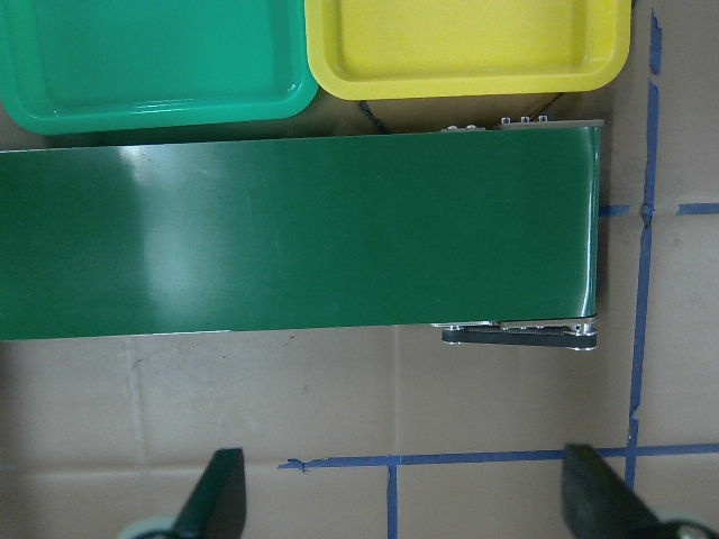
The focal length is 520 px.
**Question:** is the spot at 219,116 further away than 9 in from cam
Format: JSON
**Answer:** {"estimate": true}

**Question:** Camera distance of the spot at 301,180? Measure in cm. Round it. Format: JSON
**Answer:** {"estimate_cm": 39}

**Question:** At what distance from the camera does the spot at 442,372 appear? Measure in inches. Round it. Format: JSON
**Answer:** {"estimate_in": 20}

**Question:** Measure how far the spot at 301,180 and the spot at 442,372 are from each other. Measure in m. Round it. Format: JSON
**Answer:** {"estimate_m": 0.23}

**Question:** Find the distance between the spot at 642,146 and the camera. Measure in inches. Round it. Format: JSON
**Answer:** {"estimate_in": 18}

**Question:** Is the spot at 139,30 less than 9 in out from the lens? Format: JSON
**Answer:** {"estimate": false}

